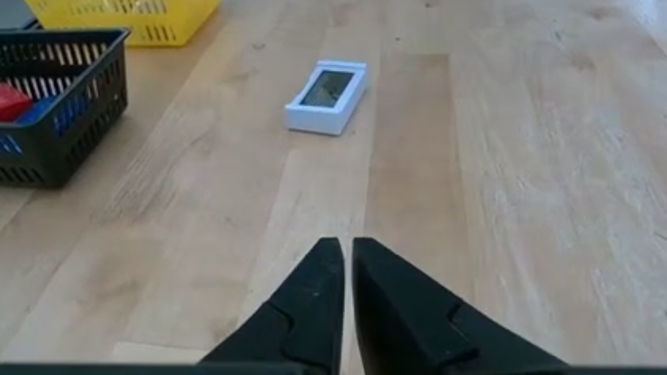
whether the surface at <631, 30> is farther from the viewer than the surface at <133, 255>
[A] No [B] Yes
[B] Yes
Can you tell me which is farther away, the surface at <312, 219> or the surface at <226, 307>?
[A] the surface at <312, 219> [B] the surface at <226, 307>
[A] the surface at <312, 219>
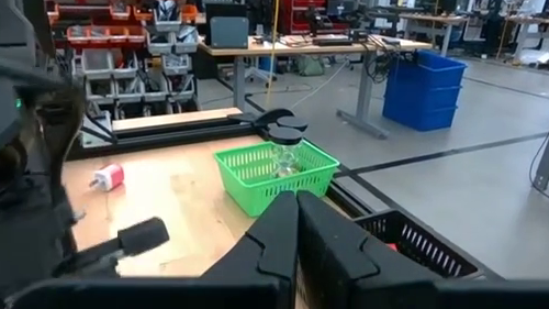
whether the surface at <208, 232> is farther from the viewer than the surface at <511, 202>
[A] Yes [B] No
[B] No
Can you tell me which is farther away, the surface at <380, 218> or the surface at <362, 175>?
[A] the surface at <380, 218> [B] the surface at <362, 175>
[B] the surface at <362, 175>
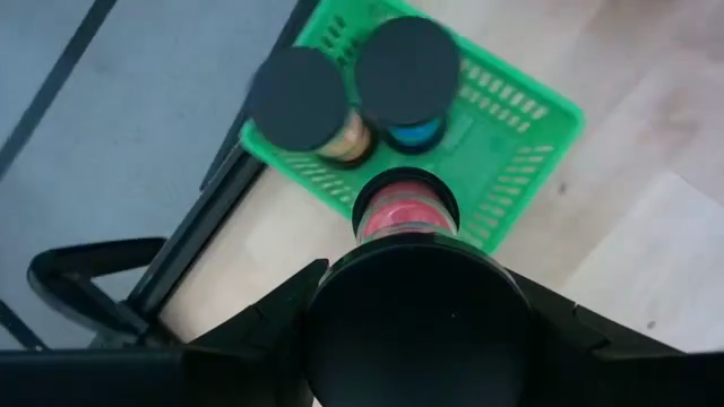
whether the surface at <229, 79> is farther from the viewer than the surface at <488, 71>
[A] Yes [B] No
[A] Yes
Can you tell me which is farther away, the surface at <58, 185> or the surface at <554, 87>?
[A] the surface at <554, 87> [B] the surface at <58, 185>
[B] the surface at <58, 185>
